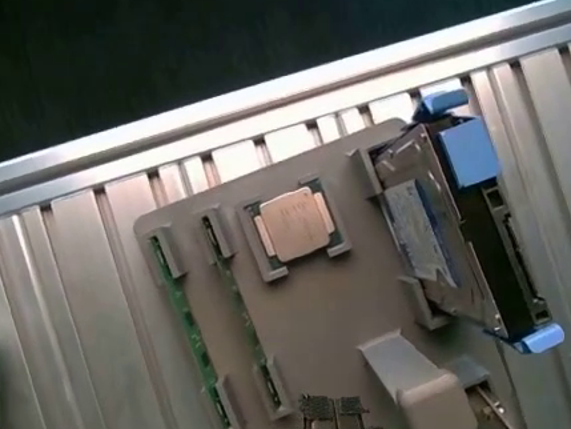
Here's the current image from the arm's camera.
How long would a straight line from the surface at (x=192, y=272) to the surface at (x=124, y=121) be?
approximately 922mm
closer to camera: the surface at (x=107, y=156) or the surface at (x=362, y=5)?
the surface at (x=107, y=156)
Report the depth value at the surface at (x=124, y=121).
approximately 1205mm
